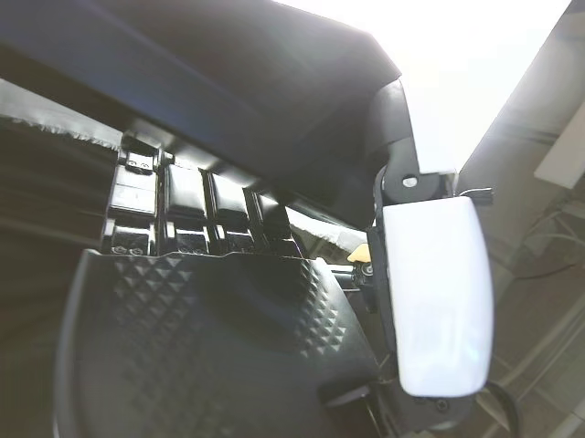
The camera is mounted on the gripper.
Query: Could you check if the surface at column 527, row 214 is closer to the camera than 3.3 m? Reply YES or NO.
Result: YES
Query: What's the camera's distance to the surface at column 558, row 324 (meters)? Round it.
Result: 1.9 m
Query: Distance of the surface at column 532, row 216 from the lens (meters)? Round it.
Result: 2.0 m
